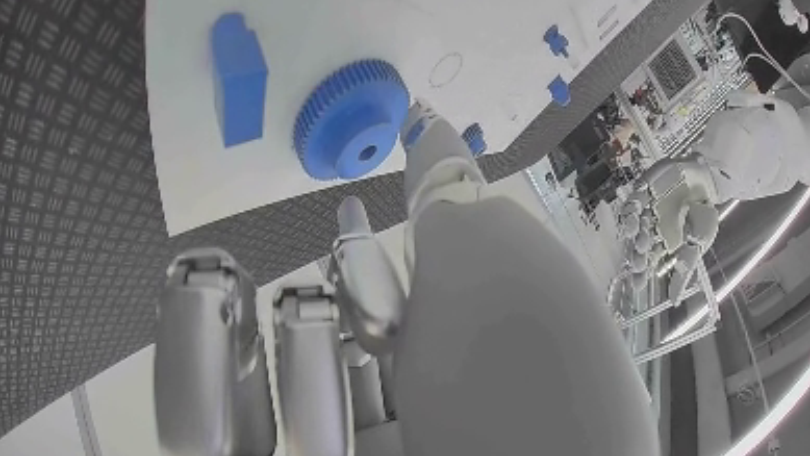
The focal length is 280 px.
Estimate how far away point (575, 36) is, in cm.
20.4
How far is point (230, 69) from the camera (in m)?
0.053
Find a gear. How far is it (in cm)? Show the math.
Pixel: (350, 117)
Endpoints: (304, 170), (399, 75)
Size in the image = √((399 - 304)² + (170 - 75)²) = 134 px
Physical size ≈ 5.7 cm
Distance from the camera = focal length · physical size / size in the image = 280 · 5.7 / 134 = 11.9 cm
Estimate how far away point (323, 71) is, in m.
0.098
